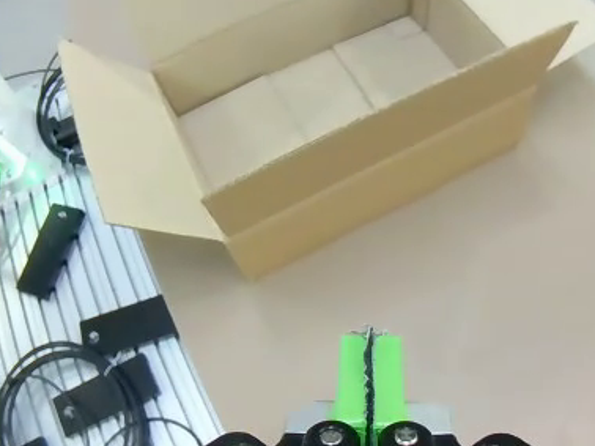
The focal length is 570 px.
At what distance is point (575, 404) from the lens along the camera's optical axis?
1.607 ft

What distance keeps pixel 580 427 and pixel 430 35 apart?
0.517 m

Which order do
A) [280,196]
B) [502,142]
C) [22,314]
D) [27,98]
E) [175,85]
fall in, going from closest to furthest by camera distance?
1. [280,196]
2. [502,142]
3. [175,85]
4. [22,314]
5. [27,98]

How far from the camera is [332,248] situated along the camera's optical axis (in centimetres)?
60.3

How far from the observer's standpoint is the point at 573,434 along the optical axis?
0.477m

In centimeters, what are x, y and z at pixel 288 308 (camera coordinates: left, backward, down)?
(0.9, -58.0, 8.7)

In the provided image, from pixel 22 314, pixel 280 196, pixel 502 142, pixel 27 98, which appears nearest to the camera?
pixel 280 196

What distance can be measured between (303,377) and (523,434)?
0.222 m

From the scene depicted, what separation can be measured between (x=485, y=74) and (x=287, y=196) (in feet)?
0.639

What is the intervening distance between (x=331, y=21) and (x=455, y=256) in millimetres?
336

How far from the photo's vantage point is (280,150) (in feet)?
2.181

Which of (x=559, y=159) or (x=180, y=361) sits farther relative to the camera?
(x=180, y=361)

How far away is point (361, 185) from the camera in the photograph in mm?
532

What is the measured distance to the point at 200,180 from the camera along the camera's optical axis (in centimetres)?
64.6

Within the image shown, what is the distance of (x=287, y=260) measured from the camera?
1.960ft

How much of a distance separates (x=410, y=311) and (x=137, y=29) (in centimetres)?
41.9

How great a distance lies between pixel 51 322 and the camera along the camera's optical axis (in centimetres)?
77.8

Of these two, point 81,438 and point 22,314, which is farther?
point 22,314

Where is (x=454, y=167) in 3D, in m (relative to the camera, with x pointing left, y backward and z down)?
(-0.168, -0.594, -0.059)

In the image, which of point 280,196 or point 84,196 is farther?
point 84,196

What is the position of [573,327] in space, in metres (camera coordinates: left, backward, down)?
(-0.278, -0.524, 0.107)

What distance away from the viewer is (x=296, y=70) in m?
0.718

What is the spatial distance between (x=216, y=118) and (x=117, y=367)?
0.349 m
